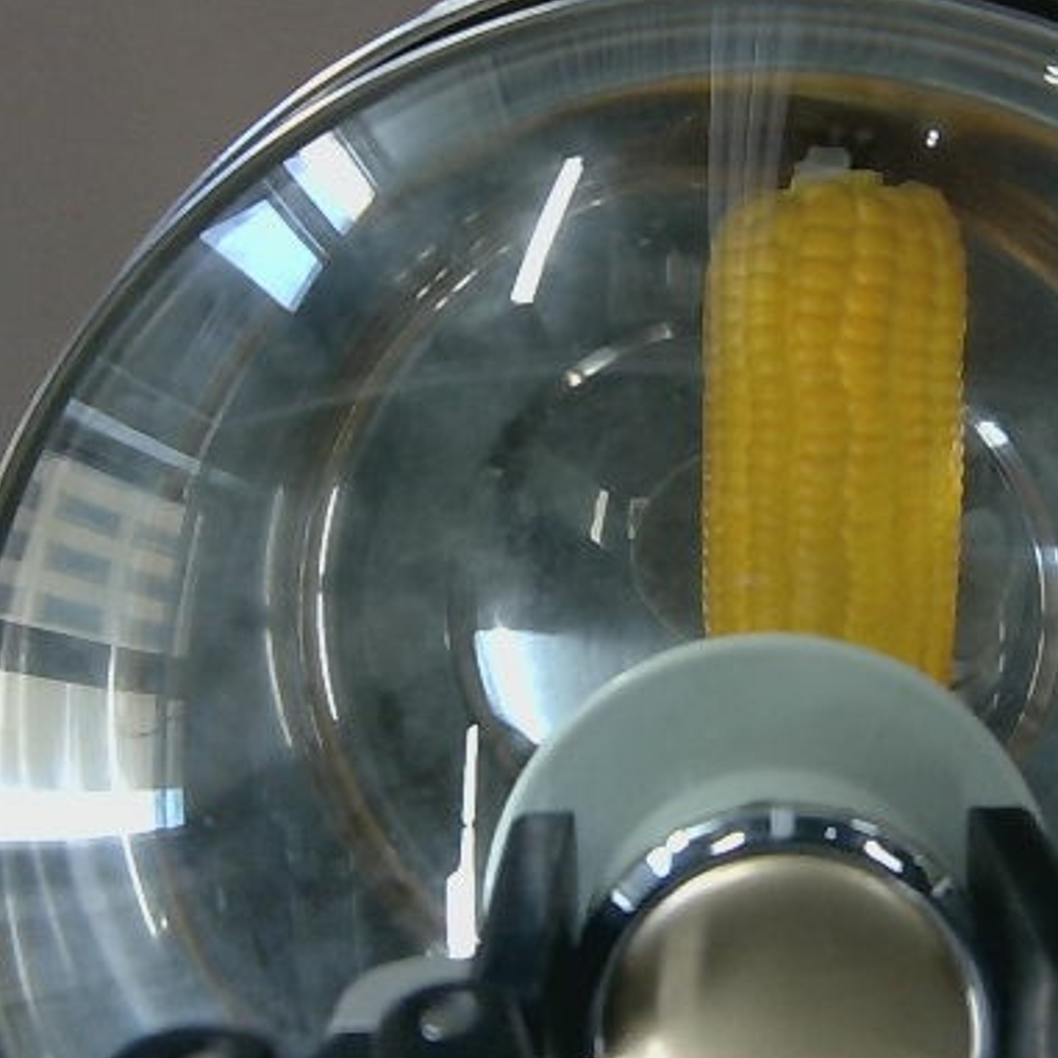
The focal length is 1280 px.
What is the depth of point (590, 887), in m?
0.14
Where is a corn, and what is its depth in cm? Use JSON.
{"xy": [837, 273], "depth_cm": 22.3}
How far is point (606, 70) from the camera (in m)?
0.20
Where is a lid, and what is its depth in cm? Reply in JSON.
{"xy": [348, 495], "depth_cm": 24.5}
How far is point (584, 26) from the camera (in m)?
0.19
